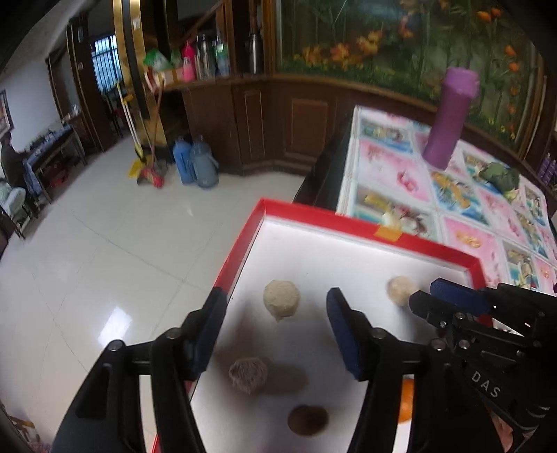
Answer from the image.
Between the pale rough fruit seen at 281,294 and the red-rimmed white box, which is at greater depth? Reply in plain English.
The red-rimmed white box is the farther one.
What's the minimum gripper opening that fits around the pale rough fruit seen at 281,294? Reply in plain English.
roughly 1.0 in
